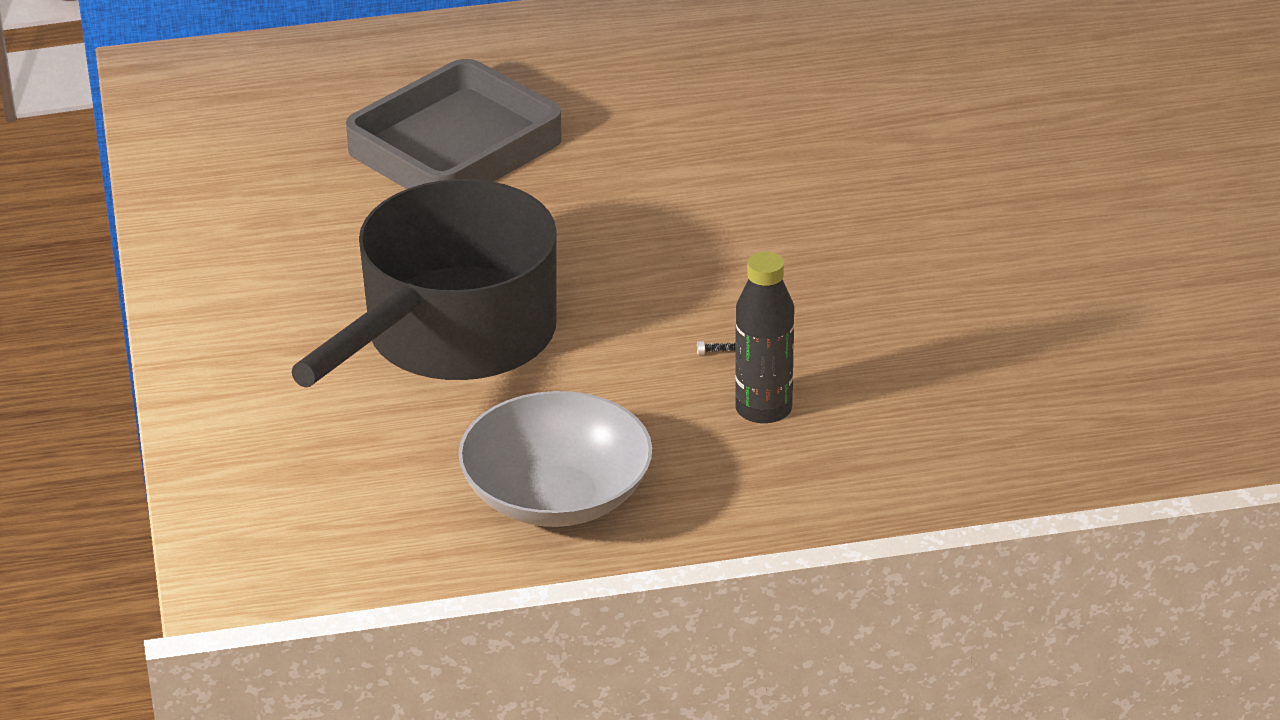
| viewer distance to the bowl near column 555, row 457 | 266 centimetres |
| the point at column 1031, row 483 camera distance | 263 centimetres |
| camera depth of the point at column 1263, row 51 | 316 centimetres |
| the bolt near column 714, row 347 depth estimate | 277 centimetres |
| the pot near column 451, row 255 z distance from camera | 287 centimetres |
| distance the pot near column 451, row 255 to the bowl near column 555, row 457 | 29 centimetres |
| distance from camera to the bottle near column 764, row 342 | 265 centimetres |
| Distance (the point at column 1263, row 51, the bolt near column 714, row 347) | 73 centimetres |
